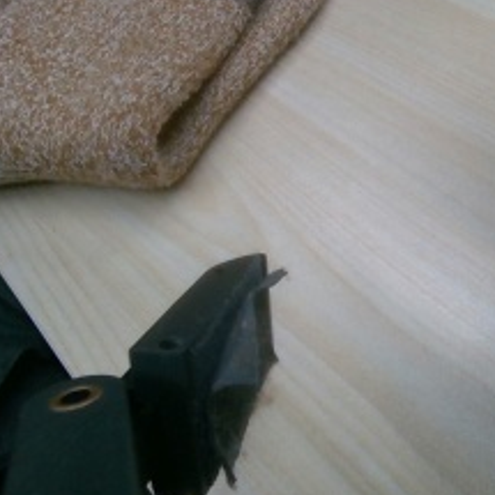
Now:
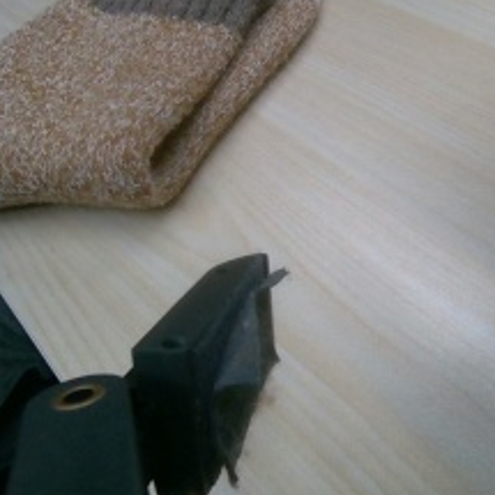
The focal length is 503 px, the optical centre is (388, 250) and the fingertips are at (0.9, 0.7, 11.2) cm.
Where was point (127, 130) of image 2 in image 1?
[133, 106]
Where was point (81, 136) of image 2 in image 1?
[85, 112]
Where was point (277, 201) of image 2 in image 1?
[288, 183]
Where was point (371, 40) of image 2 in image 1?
[386, 17]
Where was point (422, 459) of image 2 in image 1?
[440, 452]
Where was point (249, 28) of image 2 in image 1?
[259, 3]
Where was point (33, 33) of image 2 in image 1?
[32, 2]
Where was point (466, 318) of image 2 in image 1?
[484, 309]
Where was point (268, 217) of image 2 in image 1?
[278, 200]
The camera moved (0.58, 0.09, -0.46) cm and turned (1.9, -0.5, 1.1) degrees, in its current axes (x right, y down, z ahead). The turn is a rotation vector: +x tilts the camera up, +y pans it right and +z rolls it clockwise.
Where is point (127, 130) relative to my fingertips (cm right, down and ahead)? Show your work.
Match in image 1: (133, 106)
Lens distortion: small
Corrected for the turn = (133, 106) rotated by (-1.9, 0.5, -1.1) degrees = (138, 129)
Parallax in x = 138 − 127 = 11 px
Pixels from centre = 138 − 388 = -250 px
Depth = (focal length × move right − pixels from centre × move ahead) ÷ parallax = (503 × 0.58 − (-250) × (-0.46)) ÷ 11 = (291.74 − 115) ÷ 11 = 176.74 ÷ 11 = 16.1 cm
Right of the camera = (x − centre x) × depth ÷ focal length = (127 − 388) × 16.1 ÷ 503 = -8.4 cm
Down from the camera = (y − centre y) × depth ÷ focal length = (130 − 250) × 16.1 ÷ 503 = -3.8 cm
From the fingertips = (right, down, depth) − fingertips = (-8.4, -3.8, 16.1) − (0.9, 0.7, 11.2) = (-9.3, -4.5, 4.9) cm
Would the fingertips close on that exact spot? no
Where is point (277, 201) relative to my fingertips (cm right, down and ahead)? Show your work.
Match in image 1: (288, 183)
Lens distortion: small
Corrected for the turn = (288, 183) rotated by (-1.9, 0.5, -1.1) degrees = (292, 202)
Parallax in x = 292 − 277 = 15 px
Pixels from centre = 292 − 388 = -96 px
Depth = (focal length × move right − pixels from centre × move ahead) ÷ parallax = (503 × 0.58 − (-96) × (-0.46)) ÷ 15 = (291.74 − 44.16) ÷ 15 = 247.58 ÷ 15 = 16.5 cm
Right of the camera = (x − centre x) × depth ÷ focal length = (277 − 388) × 16.5 ÷ 503 = -3.6 cm
Down from the camera = (y − centre y) × depth ÷ focal length = (201 − 250) × 16.5 ÷ 503 = -1.6 cm
From the fingertips = (right, down, depth) − fingertips = (-3.6, -1.6, 16.5) − (0.9, 0.7, 11.2) = (-4.5, -2.3, 5.3) cm
Would the fingertips close on that exact spot? no
